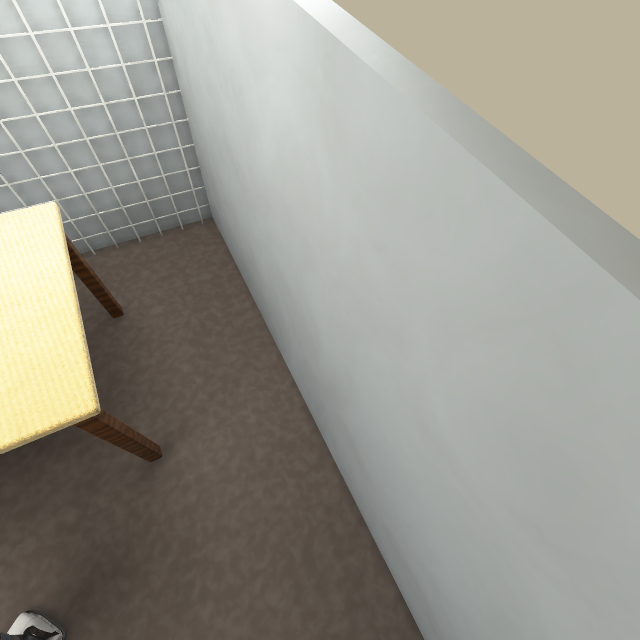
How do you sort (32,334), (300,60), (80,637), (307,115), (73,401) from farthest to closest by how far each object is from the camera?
(80,637)
(32,334)
(73,401)
(307,115)
(300,60)

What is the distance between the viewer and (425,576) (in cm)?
102.0

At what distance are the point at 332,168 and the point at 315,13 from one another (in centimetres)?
21.5

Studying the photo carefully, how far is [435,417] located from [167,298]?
1854mm

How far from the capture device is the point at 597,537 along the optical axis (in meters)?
0.385

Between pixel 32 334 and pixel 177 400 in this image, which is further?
pixel 177 400

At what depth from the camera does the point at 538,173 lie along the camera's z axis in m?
0.341

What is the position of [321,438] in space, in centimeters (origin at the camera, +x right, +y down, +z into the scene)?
(0.7, 58.4, 169.9)

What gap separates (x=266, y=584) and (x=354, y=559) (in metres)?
0.371

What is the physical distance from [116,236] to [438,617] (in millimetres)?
2496

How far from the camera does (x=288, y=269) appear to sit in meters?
1.138

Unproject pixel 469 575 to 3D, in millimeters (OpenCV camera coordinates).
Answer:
(319, 544, 734)

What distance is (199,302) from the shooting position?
6.769 ft

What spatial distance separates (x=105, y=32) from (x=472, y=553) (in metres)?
2.198

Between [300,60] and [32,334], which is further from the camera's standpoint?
[32,334]

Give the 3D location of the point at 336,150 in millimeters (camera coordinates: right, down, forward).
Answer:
(28, -288, 586)

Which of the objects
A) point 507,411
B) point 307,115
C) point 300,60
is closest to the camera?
point 507,411

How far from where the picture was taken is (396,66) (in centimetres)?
44.2

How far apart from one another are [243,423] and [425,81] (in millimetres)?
1603

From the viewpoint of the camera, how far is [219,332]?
196.7 centimetres

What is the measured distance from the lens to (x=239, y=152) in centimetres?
115.3

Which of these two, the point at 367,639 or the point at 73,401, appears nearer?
the point at 73,401

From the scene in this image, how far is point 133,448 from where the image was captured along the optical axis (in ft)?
4.486
